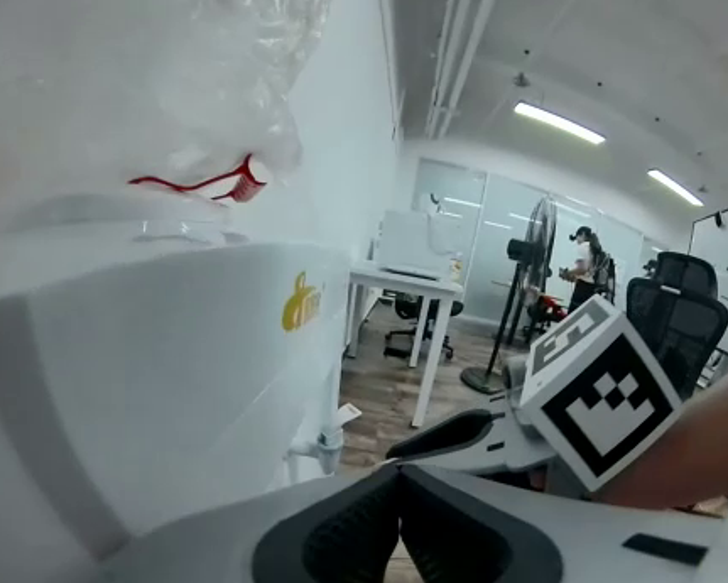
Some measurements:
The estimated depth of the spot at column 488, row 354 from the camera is 94.6 inches.
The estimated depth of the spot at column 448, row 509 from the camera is 2.1 inches.
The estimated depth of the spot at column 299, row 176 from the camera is 29.8 inches.
